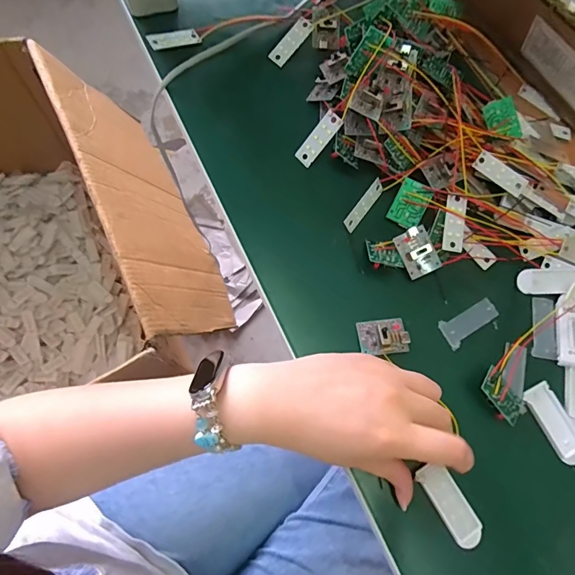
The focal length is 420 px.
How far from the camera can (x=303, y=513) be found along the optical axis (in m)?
0.43

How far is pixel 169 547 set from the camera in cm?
39.4

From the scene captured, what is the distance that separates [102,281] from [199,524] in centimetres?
62.8

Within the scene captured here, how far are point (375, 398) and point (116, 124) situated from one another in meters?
0.70

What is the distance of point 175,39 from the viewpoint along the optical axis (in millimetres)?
367

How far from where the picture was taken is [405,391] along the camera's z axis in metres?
0.26

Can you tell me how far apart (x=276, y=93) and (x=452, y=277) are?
0.22 m

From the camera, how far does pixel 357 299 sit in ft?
1.05

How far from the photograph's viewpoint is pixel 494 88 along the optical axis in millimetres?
384

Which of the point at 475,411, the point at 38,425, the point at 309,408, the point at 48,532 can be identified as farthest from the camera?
the point at 48,532

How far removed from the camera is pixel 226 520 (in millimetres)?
415

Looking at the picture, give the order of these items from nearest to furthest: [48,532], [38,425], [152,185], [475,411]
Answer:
1. [38,425]
2. [475,411]
3. [48,532]
4. [152,185]

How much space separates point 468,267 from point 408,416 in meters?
0.15

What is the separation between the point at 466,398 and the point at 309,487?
0.22 m

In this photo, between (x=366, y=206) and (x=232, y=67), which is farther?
(x=232, y=67)

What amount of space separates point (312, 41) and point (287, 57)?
28mm

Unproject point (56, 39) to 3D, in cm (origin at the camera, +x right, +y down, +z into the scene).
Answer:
(-72.5, -78.0, 131.2)

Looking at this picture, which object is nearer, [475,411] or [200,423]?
[200,423]

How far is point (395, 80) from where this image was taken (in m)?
0.34

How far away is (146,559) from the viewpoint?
37.2 centimetres

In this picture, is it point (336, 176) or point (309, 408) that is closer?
point (309, 408)

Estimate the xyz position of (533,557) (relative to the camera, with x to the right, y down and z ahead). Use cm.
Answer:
(17.6, 19.3, 29.9)

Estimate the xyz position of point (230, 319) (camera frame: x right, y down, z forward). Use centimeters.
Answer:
(-10.1, 5.7, 73.3)
